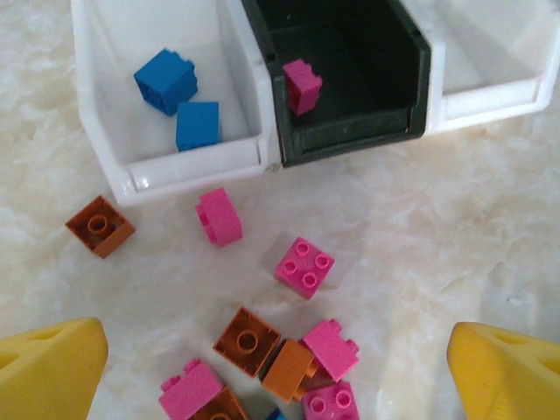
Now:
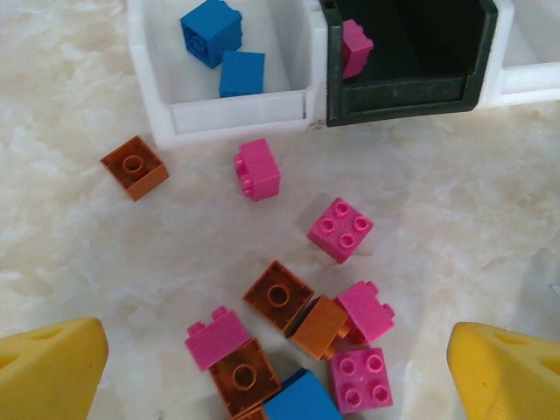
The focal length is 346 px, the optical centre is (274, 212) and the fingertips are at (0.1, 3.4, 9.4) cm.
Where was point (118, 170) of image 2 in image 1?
[83, 232]
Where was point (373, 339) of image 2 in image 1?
[339, 376]
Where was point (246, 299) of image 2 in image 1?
[216, 349]
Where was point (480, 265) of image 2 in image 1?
[441, 286]
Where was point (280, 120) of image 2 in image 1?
[236, 167]
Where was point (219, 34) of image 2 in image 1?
[172, 87]
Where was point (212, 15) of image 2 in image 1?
[164, 69]
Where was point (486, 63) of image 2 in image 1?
[426, 95]
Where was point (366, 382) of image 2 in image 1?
[337, 418]
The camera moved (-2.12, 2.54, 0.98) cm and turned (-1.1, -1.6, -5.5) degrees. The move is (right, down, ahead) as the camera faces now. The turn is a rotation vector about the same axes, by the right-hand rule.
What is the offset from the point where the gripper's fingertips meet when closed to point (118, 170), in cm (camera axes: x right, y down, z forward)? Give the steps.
In image 1: (83, 232)
Lens distortion: small
With the camera's turn undone = (83, 232) rotated by (1.1, 1.6, 5.5) degrees = (95, 207)
Disparity in y = 207 - 170 = 37 px
Pixels from centre = 207 - 212 = -5 px
Depth = (focal length * move down - pixels from centre * move ahead) / disparity = (346 * 2.54 - (-5) * 0.98) / 37 = (878.84 - (-4.9)) / 37 = 883.74 / 37 = 23.9 cm
Right of the camera = (x - centre x) * depth / focal length = (118 - 274) * 23.9 / 346 = -10.8 cm
Down from the camera = (y - centre y) * depth / focal length = (170 - 212) * 23.9 / 346 = -2.9 cm
From the fingertips = (right, down, depth) - fingertips = (-10.8, -2.9, 23.9) - (0.1, 3.4, 9.4) = (-10.9, -6.3, 14.5) cm
Is that point where the fingertips would close? no
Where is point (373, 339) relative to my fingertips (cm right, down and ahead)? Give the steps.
In image 1: (339, 376)
Lens distortion: small
With the camera's turn undone = (339, 376) rotated by (1.1, 1.6, 5.5) degrees = (333, 375)
Disparity in x = 333 - 373 = -40 px
Pixels from centre = 333 - 274 = 59 px
Depth = (focal length * move right - pixels from centre * move ahead) / disparity = (346 * (-2.12) - 59 * 0.98) / (-40) = (-733.52 - 57.82) / (-40) = -791.34 / (-40) = 19.8 cm
Right of the camera = (x - centre x) * depth / focal length = (373 - 274) * 19.8 / 346 = 5.7 cm
Down from the camera = (y - centre y) * depth / focal length = (339 - 212) * 19.8 / 346 = 7.3 cm
From the fingertips = (right, down, depth) - fingertips = (5.7, 7.3, 19.8) - (0.1, 3.4, 9.4) = (5.6, 3.9, 10.4) cm
Is that point where the fingertips would close? no
